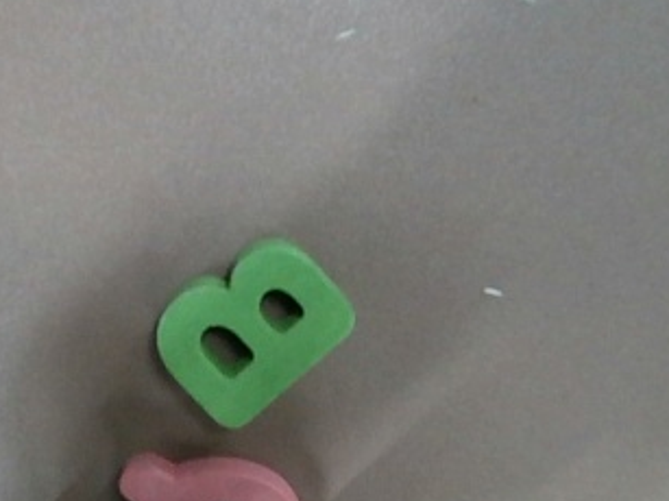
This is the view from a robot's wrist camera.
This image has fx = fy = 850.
Measured from the camera, point (408, 266) is 15.3 cm away.
A straight line from point (177, 214) to point (229, 249) would be 1.1 cm long.
The scene depth at point (589, 467) is 16.3 cm.
Measured from the camera, point (177, 214) is 14.6 cm away.
The distance between the lens and point (635, 325) is 15.9 cm.
Judging by eye, point (229, 249) is 14.8 cm from the camera.
Point (554, 20) has a depth from the camera of 14.9 cm.
The camera sees point (521, 375) at a depth of 15.8 cm.
